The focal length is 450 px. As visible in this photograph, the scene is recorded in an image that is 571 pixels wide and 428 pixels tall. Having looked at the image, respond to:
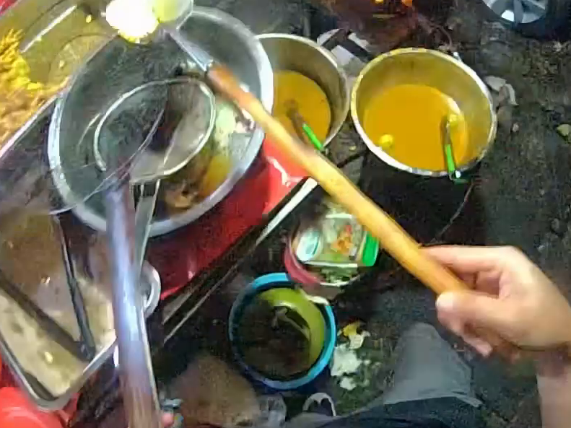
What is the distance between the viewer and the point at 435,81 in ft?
3.432

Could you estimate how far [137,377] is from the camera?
346 millimetres

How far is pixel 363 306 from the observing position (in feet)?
4.854

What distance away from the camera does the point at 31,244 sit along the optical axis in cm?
63.1

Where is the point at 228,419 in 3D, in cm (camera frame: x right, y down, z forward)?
(-13.9, 47.5, 95.3)

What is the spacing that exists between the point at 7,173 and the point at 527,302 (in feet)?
2.557

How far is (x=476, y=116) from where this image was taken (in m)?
1.020

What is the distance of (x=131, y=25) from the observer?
1.666 feet

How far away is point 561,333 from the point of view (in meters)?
0.281

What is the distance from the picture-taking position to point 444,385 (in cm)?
60.5

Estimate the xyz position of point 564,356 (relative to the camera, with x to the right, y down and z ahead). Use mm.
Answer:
(220, 112, 287)

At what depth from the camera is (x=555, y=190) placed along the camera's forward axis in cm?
156.6

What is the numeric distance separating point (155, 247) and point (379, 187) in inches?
35.94

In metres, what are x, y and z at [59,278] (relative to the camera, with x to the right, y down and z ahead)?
(-0.346, 0.093, 0.608)

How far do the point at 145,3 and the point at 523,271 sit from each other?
53.0 cm
